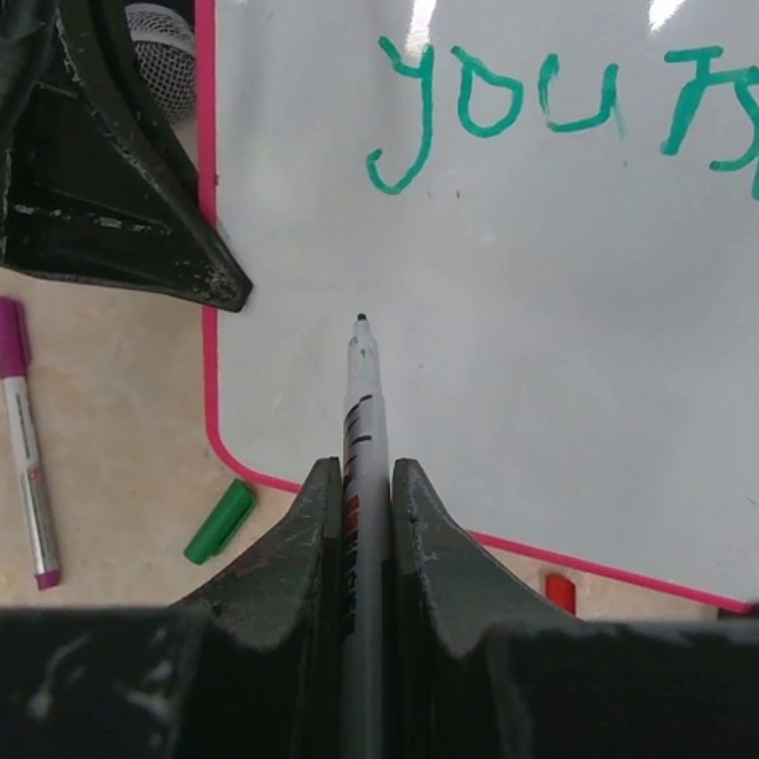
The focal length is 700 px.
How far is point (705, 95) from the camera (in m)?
0.18
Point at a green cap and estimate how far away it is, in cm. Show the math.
Location: (234, 508)
Endpoints: (194, 561), (248, 487)
Size in the image = sqrt((248 - 194)^2 + (561 - 487)^2) = 92 px
True size: about 4.1 cm
Depth = focal length * true size / size in the image = 700 * 4.1 / 92 = 31.2 cm
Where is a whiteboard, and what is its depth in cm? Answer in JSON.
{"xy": [722, 316], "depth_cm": 21.8}
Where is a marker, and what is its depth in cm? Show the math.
Location: (7, 311)
Endpoints: (2, 296), (53, 585)
Size in the image = sqrt((53 - 2)^2 + (585 - 296)^2) = 293 px
True size: about 13.9 cm
Depth = focal length * true size / size in the image = 700 * 13.9 / 293 = 33.2 cm
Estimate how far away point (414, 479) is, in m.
0.12
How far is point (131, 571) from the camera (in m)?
0.32
